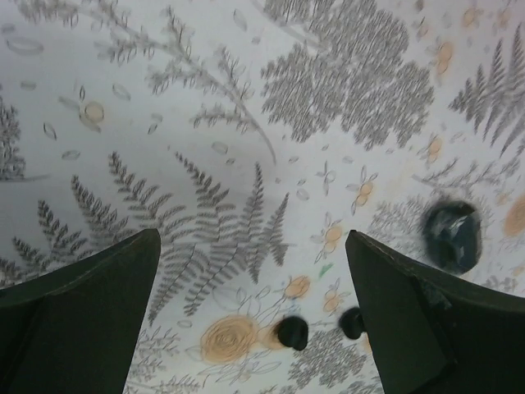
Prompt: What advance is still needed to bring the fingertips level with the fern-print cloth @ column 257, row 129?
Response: Approx. 2.1 inches

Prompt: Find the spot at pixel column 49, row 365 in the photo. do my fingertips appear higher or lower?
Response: Higher

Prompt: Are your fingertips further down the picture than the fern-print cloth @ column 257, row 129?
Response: Yes

